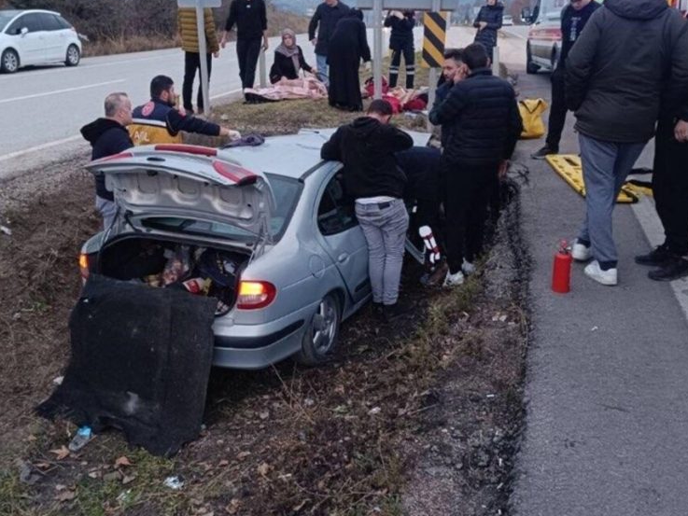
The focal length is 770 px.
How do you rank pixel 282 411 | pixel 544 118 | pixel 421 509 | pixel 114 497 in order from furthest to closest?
pixel 544 118 → pixel 282 411 → pixel 114 497 → pixel 421 509

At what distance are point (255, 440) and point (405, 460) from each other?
1.19 metres

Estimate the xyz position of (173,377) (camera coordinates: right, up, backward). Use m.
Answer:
(-1.04, -0.72, -4.63)

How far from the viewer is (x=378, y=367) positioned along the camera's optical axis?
17.0 feet

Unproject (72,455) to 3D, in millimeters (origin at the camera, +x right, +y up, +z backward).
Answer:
(-1656, -1207, -4624)

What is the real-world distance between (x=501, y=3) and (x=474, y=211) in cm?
1316

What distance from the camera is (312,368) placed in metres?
5.32

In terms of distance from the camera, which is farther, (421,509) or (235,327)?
(235,327)

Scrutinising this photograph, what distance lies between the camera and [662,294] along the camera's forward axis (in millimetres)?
5251

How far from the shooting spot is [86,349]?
481 cm

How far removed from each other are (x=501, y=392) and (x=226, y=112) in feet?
28.6

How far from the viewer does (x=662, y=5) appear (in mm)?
4801

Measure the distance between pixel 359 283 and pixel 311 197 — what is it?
917 millimetres

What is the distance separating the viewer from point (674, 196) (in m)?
5.39

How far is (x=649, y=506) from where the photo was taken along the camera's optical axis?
324 cm

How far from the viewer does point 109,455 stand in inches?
181

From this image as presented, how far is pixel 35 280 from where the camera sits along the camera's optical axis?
6487 mm

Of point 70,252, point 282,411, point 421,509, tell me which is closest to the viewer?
point 421,509

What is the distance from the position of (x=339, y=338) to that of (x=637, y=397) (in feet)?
7.98

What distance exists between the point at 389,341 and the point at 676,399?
2.17m

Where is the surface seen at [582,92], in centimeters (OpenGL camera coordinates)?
(155, 107, -509)

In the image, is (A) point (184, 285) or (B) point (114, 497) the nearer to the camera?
(B) point (114, 497)

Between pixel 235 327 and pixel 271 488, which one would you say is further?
pixel 235 327
